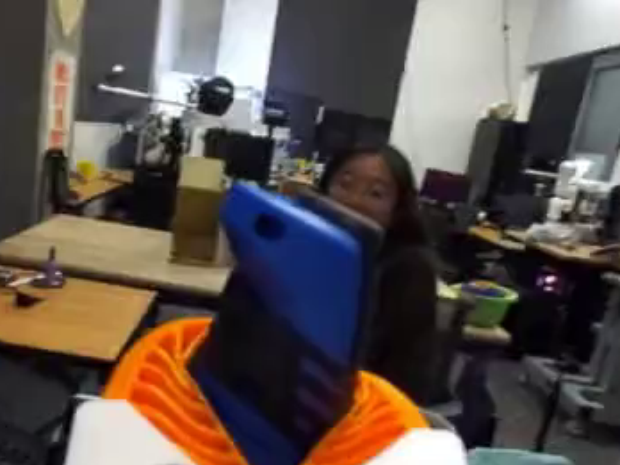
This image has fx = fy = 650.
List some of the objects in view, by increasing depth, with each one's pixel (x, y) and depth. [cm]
- green bowl: [490, 310], 250.6 cm
- cardboard box: [202, 186], 250.7 cm
- black office chair: [515, 211], 539.6 cm
- computer monitor: [246, 155], 554.4 cm
- computer monitor: [440, 187], 617.4 cm

